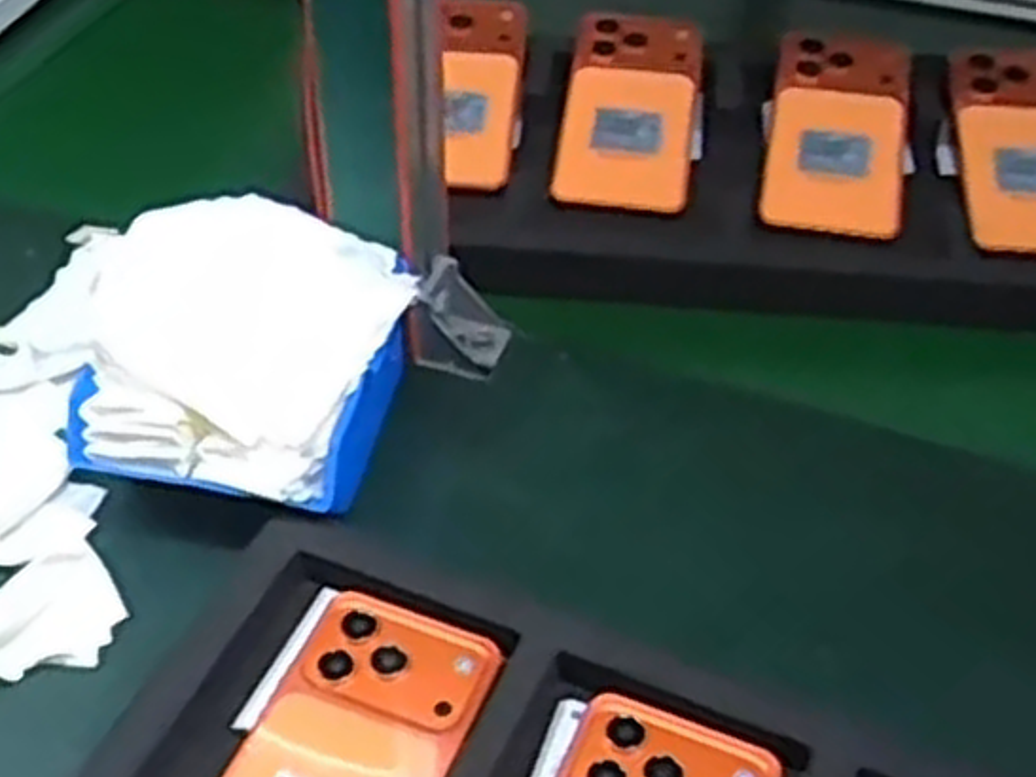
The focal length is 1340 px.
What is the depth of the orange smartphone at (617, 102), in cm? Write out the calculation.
Edge pixels: (626, 15), (626, 211)
Physical size across the line of sight ≈ 11.7 cm
Apparent size = 211 - 15 = 196 px
Distance = focal length · physical size / apparent size = 1340 · 11.7 / 196 = 80.0 cm
